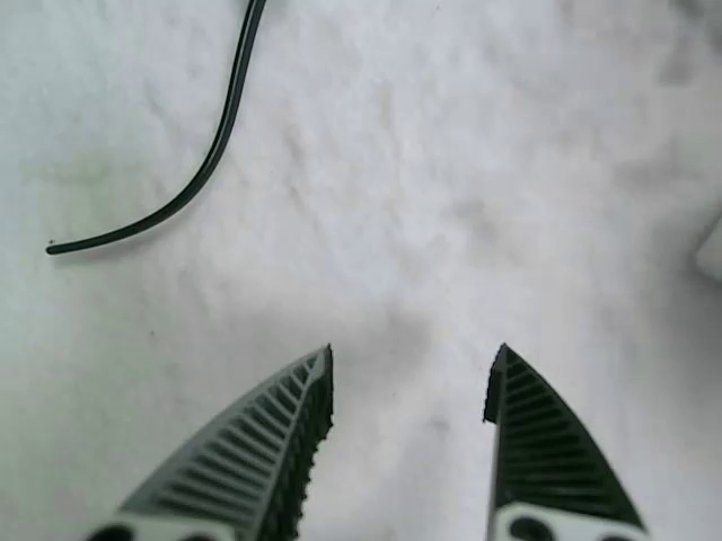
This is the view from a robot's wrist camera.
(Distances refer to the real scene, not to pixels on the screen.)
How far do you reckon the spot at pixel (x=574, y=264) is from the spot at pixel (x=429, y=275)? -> 3.7 centimeters
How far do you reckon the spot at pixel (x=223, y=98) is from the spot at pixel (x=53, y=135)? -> 5.4 centimeters
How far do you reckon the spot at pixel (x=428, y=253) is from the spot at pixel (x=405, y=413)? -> 4.5 centimeters
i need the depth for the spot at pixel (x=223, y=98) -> 14.3 centimeters
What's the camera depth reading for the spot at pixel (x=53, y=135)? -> 15.3 centimeters
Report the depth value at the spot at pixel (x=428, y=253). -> 13.7 centimeters
